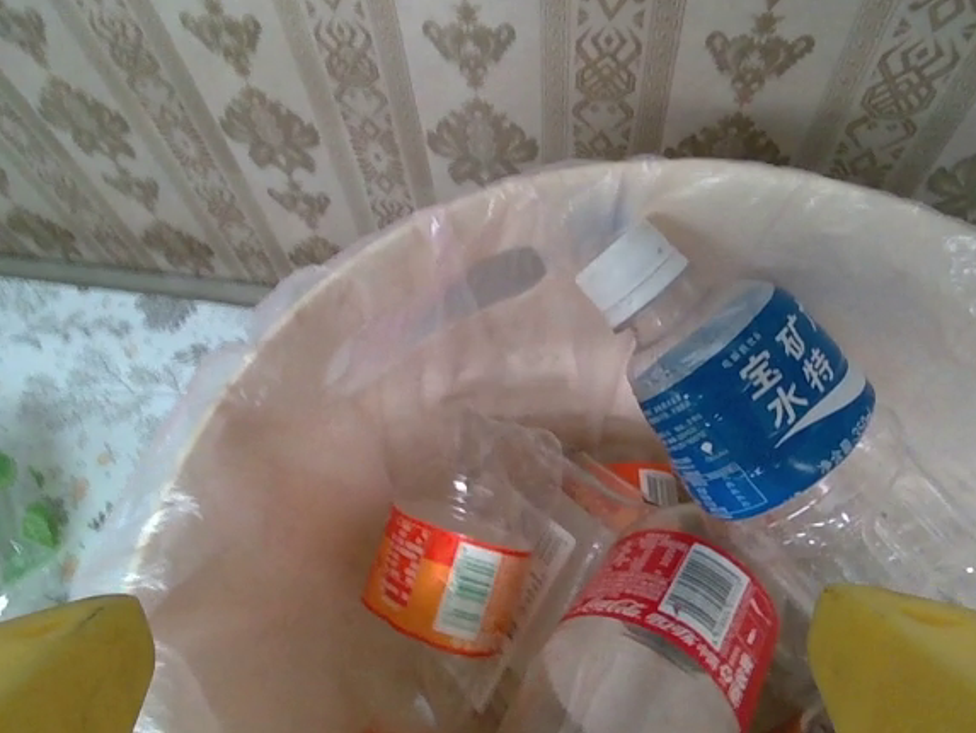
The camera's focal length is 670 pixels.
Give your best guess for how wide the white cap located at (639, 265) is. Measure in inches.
about 0.8 inches
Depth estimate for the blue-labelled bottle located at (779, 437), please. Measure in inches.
about 7.2 inches
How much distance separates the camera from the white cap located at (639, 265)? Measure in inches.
about 7.8 inches
